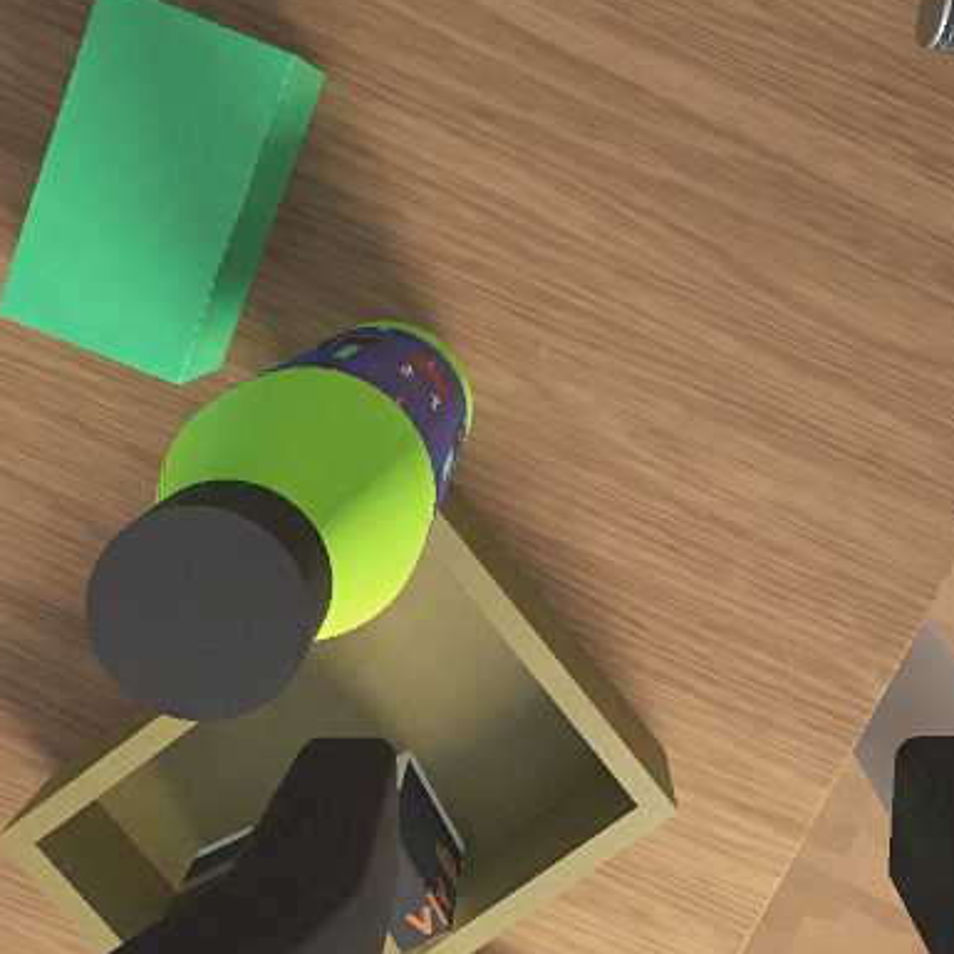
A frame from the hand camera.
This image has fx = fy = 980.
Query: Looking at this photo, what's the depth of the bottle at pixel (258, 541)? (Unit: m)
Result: 0.128 m
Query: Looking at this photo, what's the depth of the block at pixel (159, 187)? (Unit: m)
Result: 0.240 m
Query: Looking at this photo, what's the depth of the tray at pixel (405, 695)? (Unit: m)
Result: 0.289 m
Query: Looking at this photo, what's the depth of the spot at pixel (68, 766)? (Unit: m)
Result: 0.290 m
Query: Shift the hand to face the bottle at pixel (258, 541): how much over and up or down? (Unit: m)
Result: 0.047 m left, 0.017 m up
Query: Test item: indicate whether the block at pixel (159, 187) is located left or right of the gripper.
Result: left
